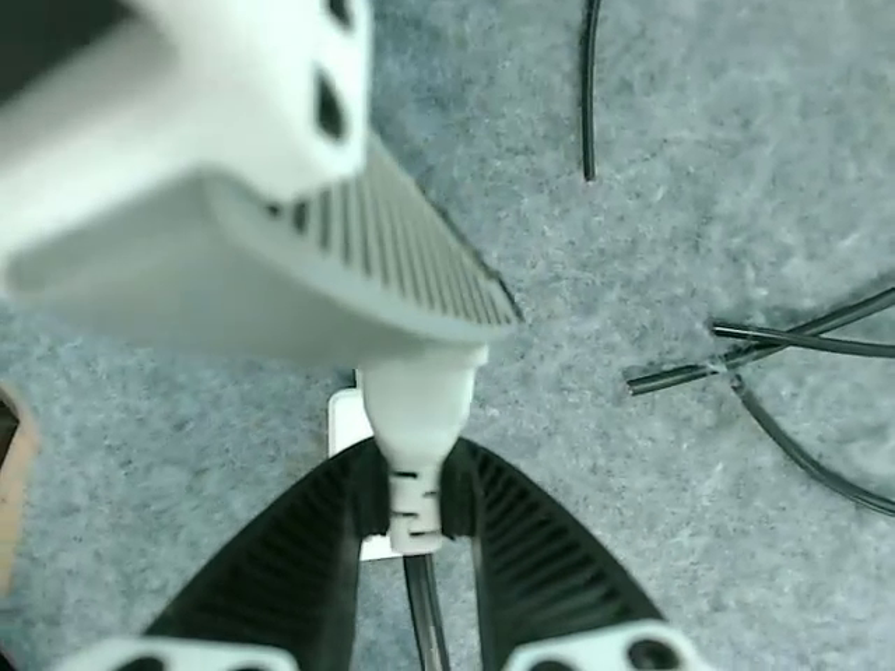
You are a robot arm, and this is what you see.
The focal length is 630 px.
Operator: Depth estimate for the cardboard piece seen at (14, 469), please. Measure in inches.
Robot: 7.3 inches
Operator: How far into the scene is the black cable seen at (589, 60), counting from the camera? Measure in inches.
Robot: 7.7 inches
